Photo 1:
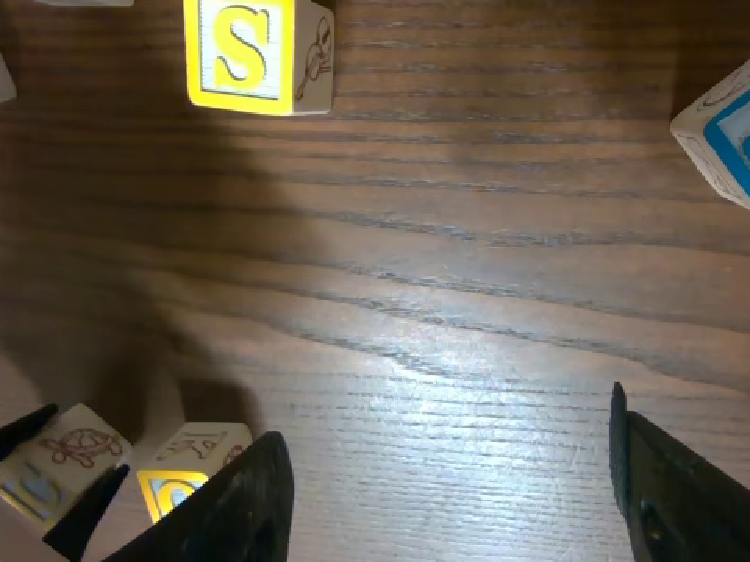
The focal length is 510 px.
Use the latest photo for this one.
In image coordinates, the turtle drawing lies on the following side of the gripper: left.
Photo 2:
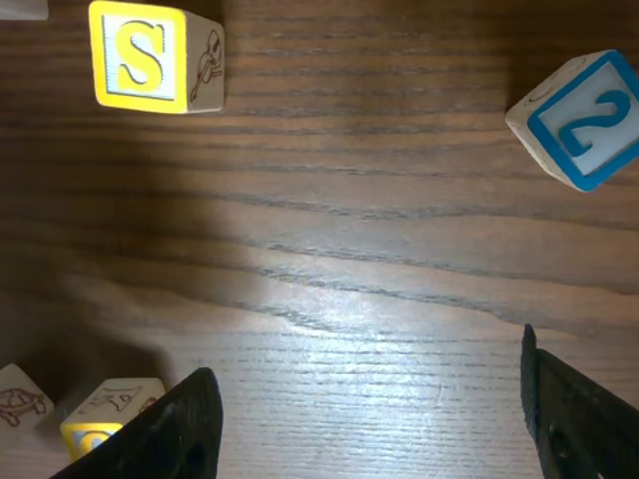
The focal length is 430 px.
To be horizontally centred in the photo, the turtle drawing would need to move right.
